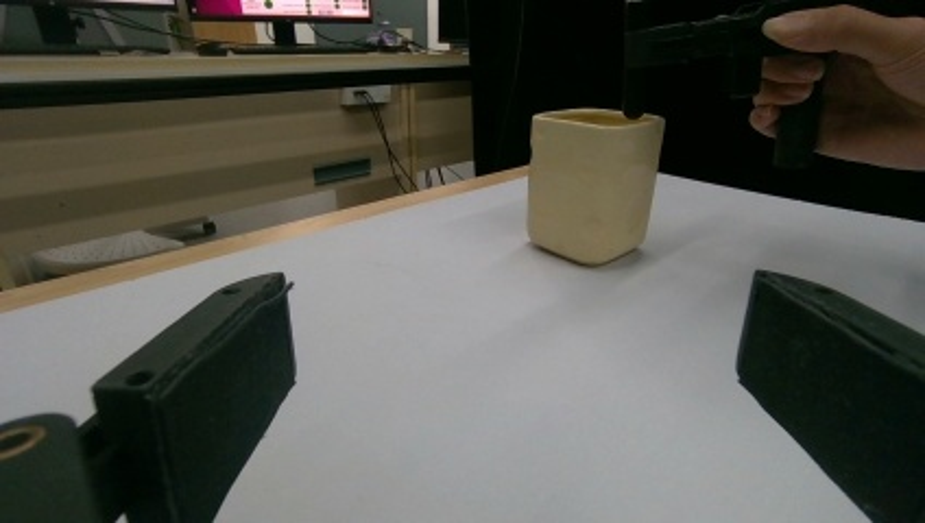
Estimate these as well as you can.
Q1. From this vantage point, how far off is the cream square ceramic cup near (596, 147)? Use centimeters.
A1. About 32.4 centimeters from the camera.

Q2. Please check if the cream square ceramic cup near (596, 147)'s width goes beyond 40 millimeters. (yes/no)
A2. Yes

